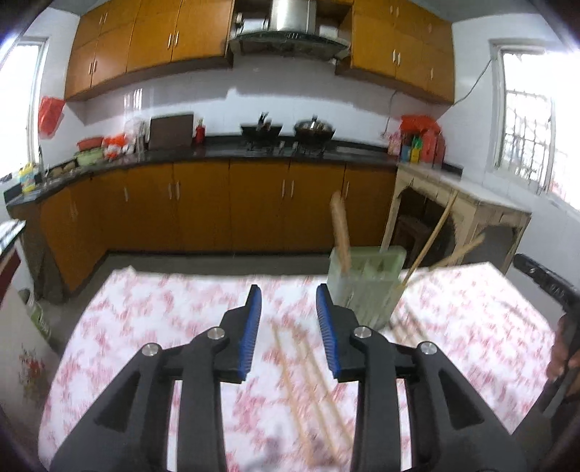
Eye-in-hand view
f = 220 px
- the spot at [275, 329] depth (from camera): 37 centimeters
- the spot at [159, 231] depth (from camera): 147 centimeters
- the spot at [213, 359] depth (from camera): 7 centimeters
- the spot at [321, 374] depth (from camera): 30 centimeters
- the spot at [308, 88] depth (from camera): 162 centimeters
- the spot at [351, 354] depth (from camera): 7 centimeters
